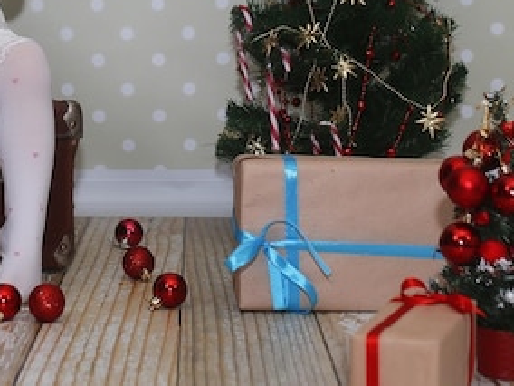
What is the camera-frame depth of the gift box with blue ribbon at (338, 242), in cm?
180.0
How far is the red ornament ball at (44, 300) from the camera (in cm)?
174.0
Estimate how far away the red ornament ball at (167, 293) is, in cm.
182.6
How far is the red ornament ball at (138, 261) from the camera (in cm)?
201.6
